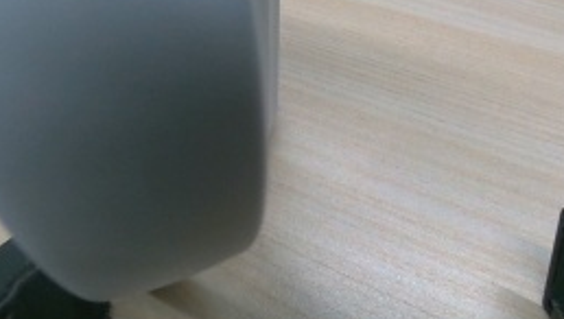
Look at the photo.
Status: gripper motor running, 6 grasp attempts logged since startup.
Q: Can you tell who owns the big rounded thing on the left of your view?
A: No, I can't tell who owns it from the photo.
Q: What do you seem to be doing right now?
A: I seem to be holding or reaching for a smooth grey object just above a flat surface.
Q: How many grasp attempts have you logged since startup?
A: I have logged 6 grasp attempts since startup.
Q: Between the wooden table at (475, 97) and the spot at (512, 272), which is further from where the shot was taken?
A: Between the wooden table at (475, 97) and the spot at (512, 272), the one that lies farther from the camera is the wooden table at (475, 97).
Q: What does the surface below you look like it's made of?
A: Light wood or wood-look laminate
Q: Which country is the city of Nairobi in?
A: Nairobi is in Kenya.
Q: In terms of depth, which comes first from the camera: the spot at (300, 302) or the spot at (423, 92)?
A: Between the spot at (300, 302) and the spot at (423, 92), the lens is nearest to the spot at (300, 302).
